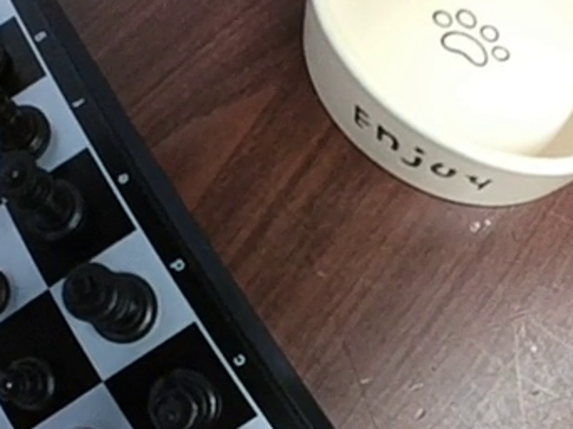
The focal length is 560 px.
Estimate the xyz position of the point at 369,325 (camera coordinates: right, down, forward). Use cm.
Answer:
(2.6, 3.5, 17.2)

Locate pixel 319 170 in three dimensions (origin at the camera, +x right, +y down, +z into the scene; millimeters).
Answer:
(11, -15, 185)

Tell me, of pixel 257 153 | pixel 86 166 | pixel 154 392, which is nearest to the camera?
pixel 154 392

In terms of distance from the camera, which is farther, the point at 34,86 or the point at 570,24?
the point at 570,24

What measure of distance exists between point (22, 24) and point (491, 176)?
164mm

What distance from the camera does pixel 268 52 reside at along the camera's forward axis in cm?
19.6

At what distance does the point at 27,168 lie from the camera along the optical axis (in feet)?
0.41

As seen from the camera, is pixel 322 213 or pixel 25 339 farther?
pixel 322 213

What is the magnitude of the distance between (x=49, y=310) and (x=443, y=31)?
0.16 meters

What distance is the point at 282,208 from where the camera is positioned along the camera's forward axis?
0.592 ft

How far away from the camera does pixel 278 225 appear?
0.588 feet

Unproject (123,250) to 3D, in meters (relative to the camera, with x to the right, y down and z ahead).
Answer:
(-0.047, 0.010, 0.157)

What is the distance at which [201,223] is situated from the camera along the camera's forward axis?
0.18 meters

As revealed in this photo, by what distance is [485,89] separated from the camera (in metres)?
0.18

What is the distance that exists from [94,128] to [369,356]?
111 mm

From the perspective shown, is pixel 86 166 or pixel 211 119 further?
pixel 211 119

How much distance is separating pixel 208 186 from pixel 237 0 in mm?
74

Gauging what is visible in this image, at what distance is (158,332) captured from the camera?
15.2cm

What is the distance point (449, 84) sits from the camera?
7.27 inches

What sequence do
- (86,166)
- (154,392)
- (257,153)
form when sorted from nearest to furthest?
1. (154,392)
2. (86,166)
3. (257,153)

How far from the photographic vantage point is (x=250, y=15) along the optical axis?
200 millimetres

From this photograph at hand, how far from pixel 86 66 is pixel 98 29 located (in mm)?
30

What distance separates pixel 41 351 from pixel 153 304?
0.04 metres
